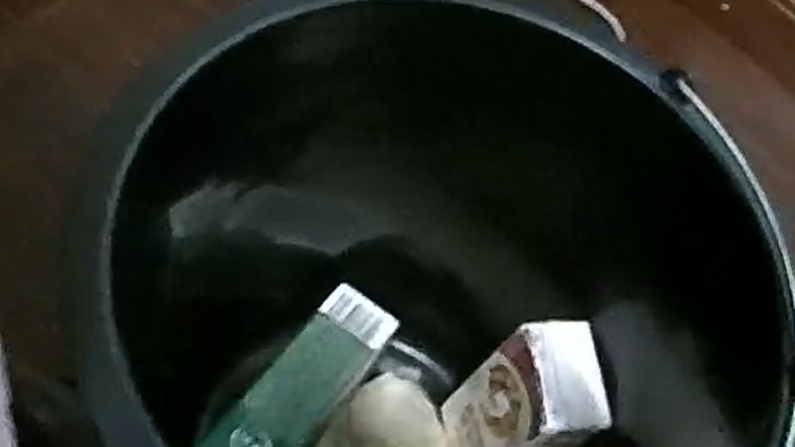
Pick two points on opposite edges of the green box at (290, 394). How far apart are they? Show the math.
Real span ≈ 4.2 cm
Opposite edges: (262, 369), (324, 425)
Apparent span = √((324 − 262)² + (425 − 369)²) = 84 px
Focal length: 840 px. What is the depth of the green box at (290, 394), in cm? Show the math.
Distance = focal length × real span ÷ apparent span = 840 × 4.2 ÷ 84 = 42.0 cm
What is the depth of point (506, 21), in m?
0.298
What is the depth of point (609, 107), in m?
0.308
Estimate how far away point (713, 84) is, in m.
0.650
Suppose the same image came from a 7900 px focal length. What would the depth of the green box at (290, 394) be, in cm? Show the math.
Distance = focal length × real span ÷ apparent span = 7900 × 4.2 ÷ 84 = 395.0 cm
